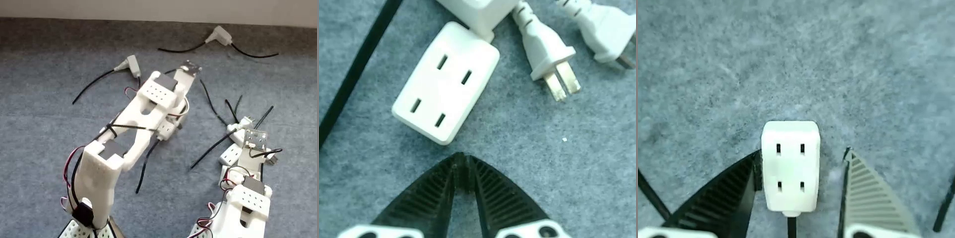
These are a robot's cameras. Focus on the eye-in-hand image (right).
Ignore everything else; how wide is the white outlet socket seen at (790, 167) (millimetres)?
Approximately 29 millimetres.
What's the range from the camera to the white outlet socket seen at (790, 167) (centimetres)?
Approximately 13.1 centimetres.
